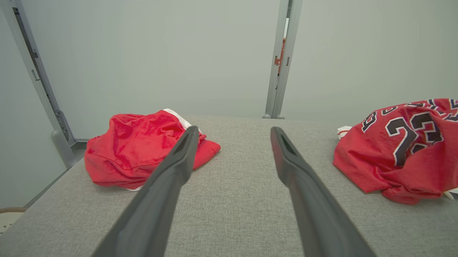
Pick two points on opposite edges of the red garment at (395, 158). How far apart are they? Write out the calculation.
Real span ~ 14.7 cm
Edges: (395, 105), (395, 201)
Apparent span = 201 - 105 = 96 px
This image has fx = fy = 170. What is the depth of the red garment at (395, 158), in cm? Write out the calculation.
Distance = focal length * real span / apparent span = 170 * 14.7 / 96 = 26.0 cm
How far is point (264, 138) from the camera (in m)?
0.38
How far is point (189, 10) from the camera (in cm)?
62.5
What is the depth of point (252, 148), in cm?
34.6
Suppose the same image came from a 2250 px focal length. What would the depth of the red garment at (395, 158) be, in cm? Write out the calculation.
Distance = focal length * real span / apparent span = 2250 * 14.7 / 96 = 344.5 cm
